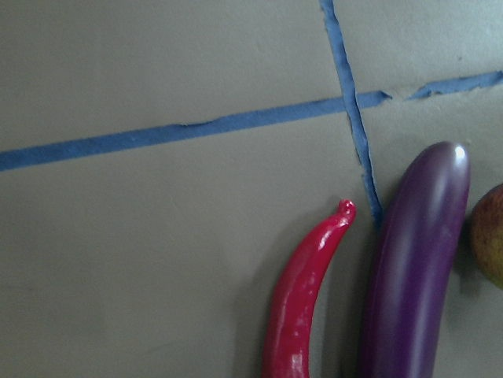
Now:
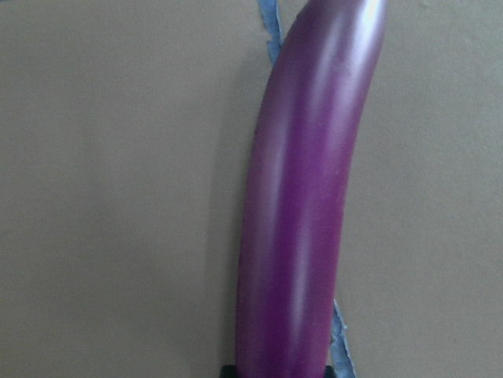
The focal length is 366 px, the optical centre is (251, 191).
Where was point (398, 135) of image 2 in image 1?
hidden
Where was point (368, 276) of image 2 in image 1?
hidden
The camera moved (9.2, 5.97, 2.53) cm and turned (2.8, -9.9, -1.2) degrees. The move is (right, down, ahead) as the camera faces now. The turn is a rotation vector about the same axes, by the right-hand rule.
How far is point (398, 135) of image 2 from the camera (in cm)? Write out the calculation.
In image 1: hidden, so can't triangulate
Depth ≈ 18.9 cm
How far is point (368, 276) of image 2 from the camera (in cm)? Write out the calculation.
In image 1: hidden, so can't triangulate
Depth ≈ 18.1 cm
